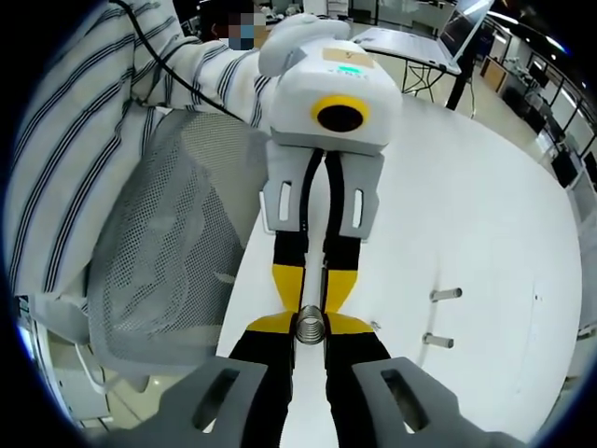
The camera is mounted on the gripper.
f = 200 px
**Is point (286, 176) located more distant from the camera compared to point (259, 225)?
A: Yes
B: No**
B: No

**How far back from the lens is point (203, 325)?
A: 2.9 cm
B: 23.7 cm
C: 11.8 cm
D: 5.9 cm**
B: 23.7 cm

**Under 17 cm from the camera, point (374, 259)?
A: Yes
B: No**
B: No

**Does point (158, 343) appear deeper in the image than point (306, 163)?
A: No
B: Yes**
B: Yes

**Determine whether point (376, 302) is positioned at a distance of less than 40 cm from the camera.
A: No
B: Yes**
B: Yes

